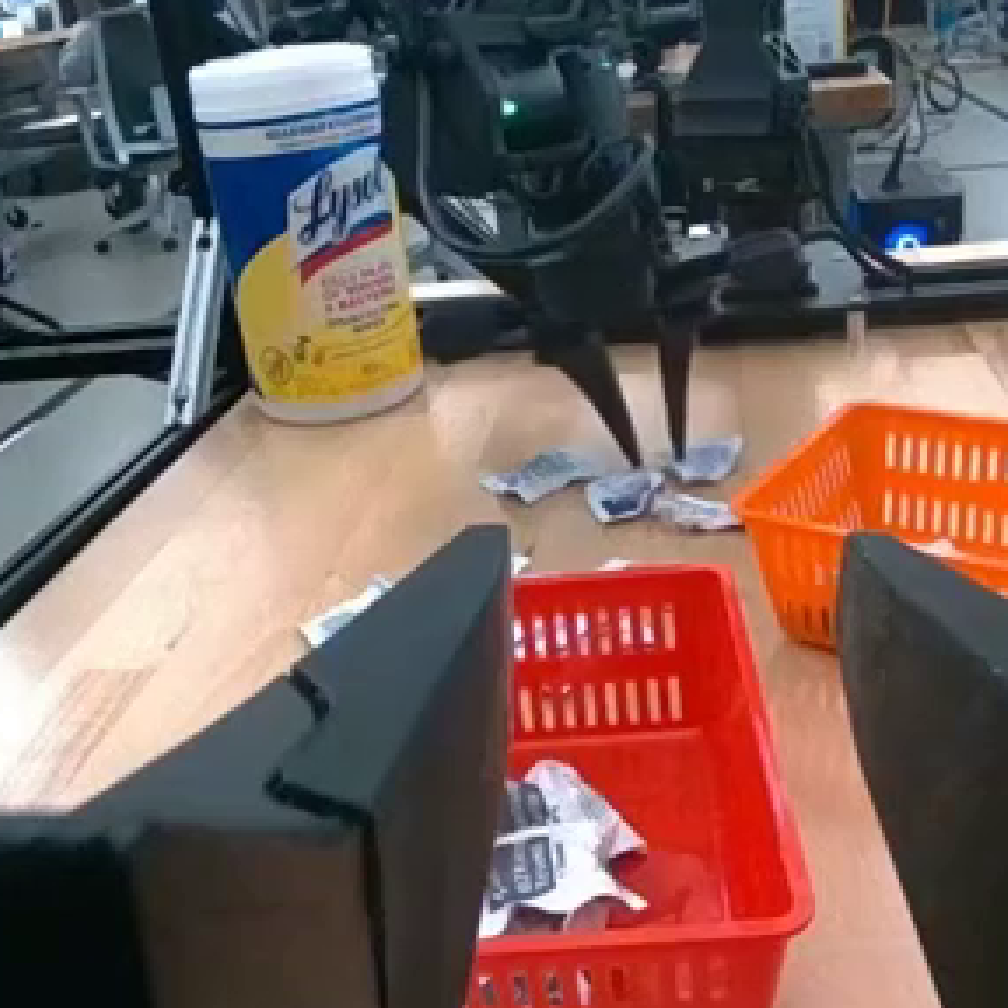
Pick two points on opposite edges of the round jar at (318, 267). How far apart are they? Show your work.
Actual span ≈ 22.9 cm
Endpoints: (281, 51), (344, 417)
Apparent span = √((344 - 281)² + (417 - 51)²) = 371 px
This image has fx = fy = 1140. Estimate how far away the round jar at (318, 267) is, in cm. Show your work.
Distance = focal length · actual span / apparent span = 1140 · 22.9 / 371 = 70.4 cm
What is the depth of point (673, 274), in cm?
54.1
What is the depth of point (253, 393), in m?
0.831
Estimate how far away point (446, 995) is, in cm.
8.1
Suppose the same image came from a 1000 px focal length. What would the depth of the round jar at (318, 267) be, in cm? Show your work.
Distance = focal length · actual span / apparent span = 1000 · 22.9 / 371 = 61.7 cm
